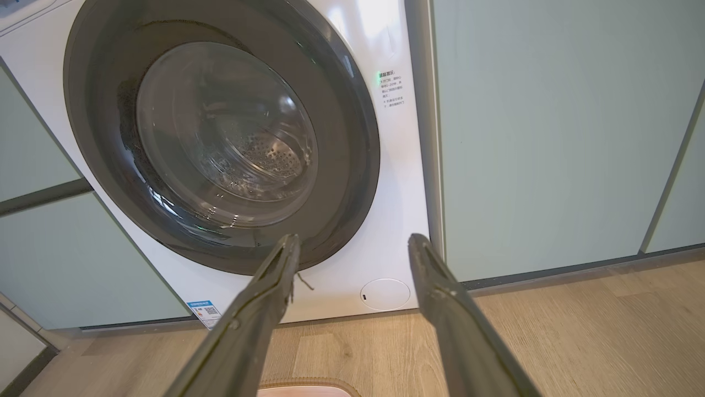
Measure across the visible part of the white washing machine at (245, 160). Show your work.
Real span: about 60.5 cm
Edges: (73, 160), (421, 160)
Span in the image = 421 - 73 = 348 px
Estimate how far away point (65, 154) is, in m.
0.460
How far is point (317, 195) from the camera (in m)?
0.457
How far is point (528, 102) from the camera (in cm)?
40.3
